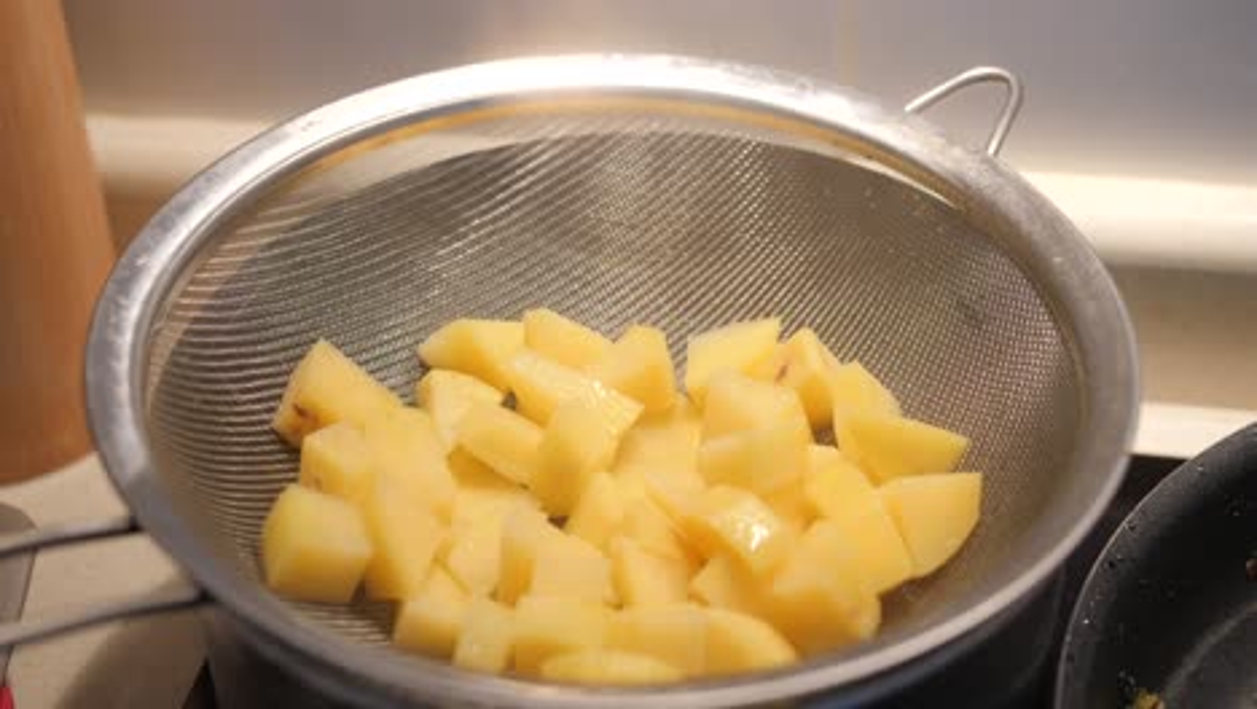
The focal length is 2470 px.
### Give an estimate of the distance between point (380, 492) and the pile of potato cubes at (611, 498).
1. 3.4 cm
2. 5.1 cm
2

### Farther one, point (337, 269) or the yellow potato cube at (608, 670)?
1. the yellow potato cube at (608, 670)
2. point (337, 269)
2

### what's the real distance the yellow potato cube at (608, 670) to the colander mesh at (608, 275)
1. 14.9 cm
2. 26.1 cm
1

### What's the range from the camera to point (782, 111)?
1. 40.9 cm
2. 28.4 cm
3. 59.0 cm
3

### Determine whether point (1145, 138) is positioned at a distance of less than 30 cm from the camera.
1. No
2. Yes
1

